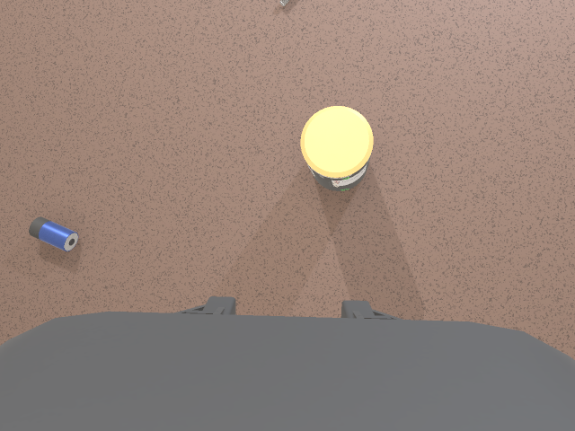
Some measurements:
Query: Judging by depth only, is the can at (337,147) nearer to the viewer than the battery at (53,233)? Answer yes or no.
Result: yes
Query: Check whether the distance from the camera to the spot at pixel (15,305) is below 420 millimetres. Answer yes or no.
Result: no
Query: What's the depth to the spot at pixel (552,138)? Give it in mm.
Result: It's 505 millimetres away.
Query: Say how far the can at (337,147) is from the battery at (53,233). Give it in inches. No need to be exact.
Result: About 14 inches apart.
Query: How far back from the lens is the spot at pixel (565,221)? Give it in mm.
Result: I'd say 499 millimetres.
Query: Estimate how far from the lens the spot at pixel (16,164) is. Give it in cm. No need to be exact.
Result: Roughly 59 centimetres.
